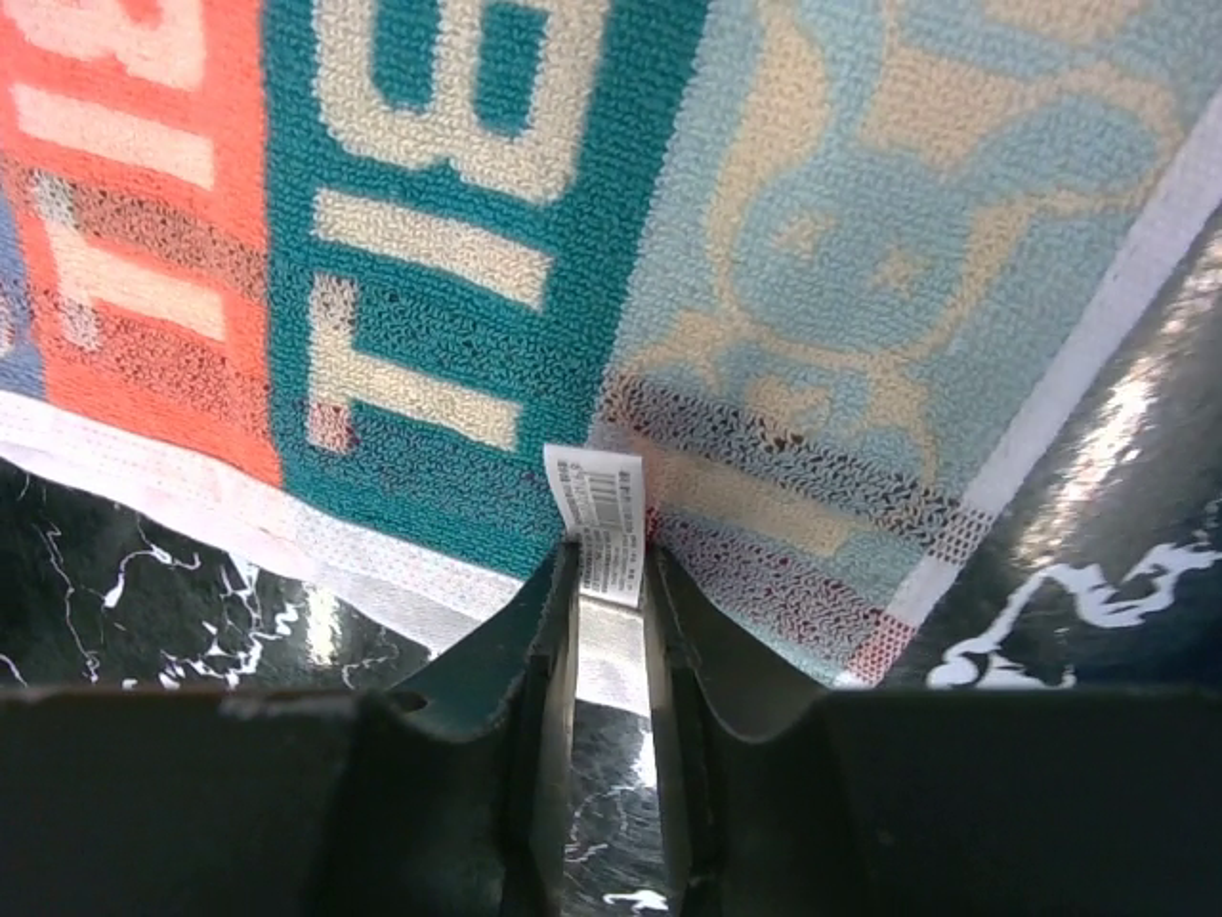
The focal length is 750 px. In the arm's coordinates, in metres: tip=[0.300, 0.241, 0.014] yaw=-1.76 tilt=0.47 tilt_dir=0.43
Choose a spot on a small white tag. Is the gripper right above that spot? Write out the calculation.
Small white tag: at (596, 486)
Going straight down, the gripper lands at: (612, 558)
Gap right in the picture ≈ -0.001 m
Gap up in the picture ≈ 0.018 m
Picture right, in the arm's axes = (cos(yaw), sin(yaw)) = (cos(-1.76), sin(-1.76)) = (-0.188, -0.982)
Picture up, in the arm's axes = (-sin(yaw), cos(yaw)) = (0.982, -0.188)
Move = gap right * picture right + gap up * picture up = -0.001 * (-0.188, -0.982) + 0.018 * (0.982, -0.188) = (0.018, -0.002) m
Target = tip + move = (0.300, 0.241) + (0.018, -0.002) = (0.318, 0.239) m
Length of the move = sqrt(0.018^2 + (-0.002)^2) = 0.018 m
Lined up (within 0.02 m)? 0.018 < 0.02, so yes
